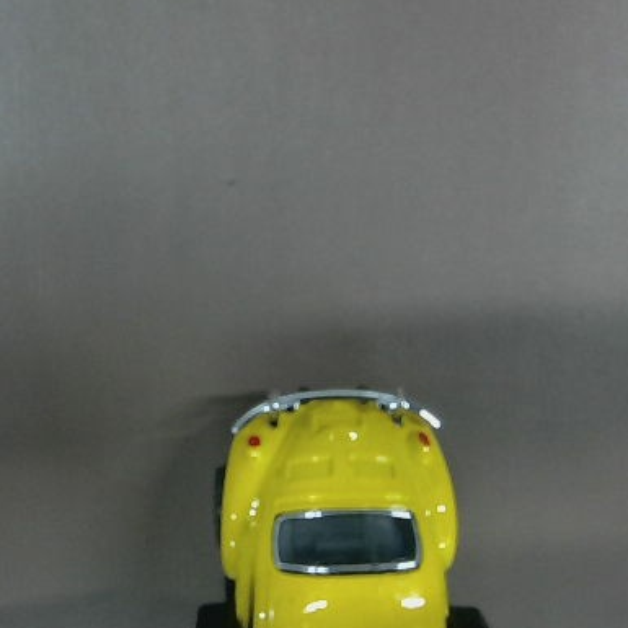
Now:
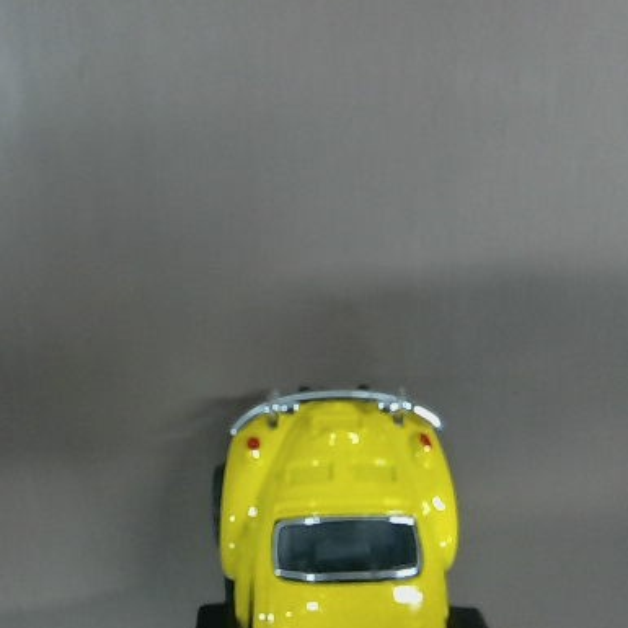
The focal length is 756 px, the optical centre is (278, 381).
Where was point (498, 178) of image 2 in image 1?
[597, 324]
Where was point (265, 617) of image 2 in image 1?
moved
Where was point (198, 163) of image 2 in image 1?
[323, 302]
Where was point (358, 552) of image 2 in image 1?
moved
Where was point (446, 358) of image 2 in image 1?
[539, 484]
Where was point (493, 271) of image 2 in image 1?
[587, 407]
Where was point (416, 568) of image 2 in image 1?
moved
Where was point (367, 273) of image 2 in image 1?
[472, 405]
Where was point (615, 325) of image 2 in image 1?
out of view
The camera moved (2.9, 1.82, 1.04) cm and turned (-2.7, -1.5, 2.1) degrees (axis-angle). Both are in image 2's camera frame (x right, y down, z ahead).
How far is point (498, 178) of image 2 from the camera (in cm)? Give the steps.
Same point in image 1: (597, 324)
Lens distortion: small
With the camera's turn undone = (597, 324) rotated by (2.7, 1.5, -2.1) degrees = (619, 275)
Parallax in x = 619 - 498 = 121 px
Pixels from centre = 619 - 278 = 341 px
Depth = (focal length * move right - pixels from centre * move ahead) / parallax = (756 * 2.9 - 341 * 1.04) / 121 = (2192.4 - 354.64) / 121 = 1837.76 / 121 = 15.2 cm
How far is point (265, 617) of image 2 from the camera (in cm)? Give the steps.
Same point in image 1: it moved, so can't triangulate
Depth: about 12.9 cm
